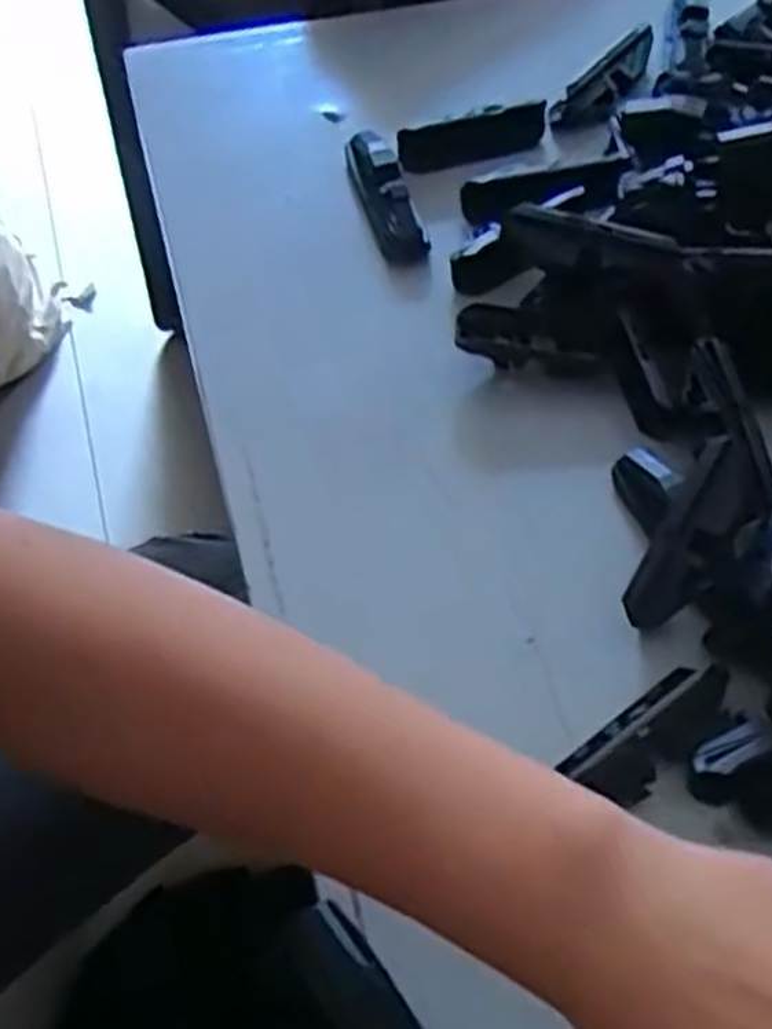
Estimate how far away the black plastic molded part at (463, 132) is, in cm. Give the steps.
Edges: (398, 155), (545, 120)
Physical size ~ 7.0 cm
Size in pixels = sqrt((545 - 398)**2 + (155 - 120)**2) = 151 px
Focal length ~ 1020 px
Distance = focal length * physical size / size in pixels = 1020 * 7.0 / 151 = 47.3 cm
